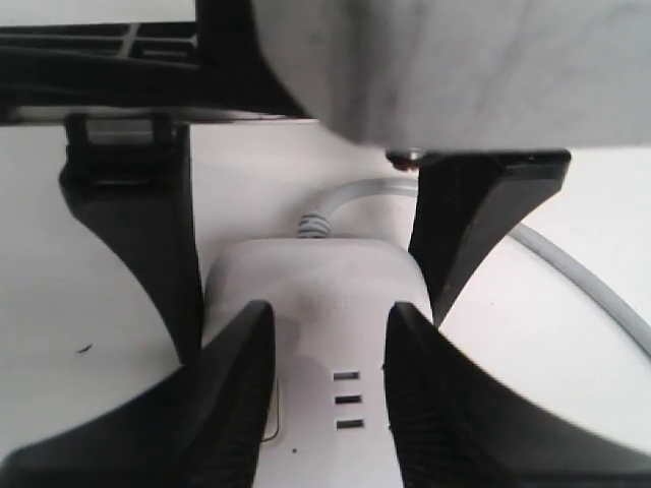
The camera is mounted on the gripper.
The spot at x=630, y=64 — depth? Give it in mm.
46 millimeters
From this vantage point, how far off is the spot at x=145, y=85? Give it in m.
0.102 meters
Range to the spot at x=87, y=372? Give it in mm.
161 millimeters
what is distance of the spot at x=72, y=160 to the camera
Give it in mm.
109 millimeters
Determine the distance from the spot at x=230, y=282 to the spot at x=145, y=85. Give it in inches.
2.6 inches
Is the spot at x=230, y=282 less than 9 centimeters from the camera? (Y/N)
N
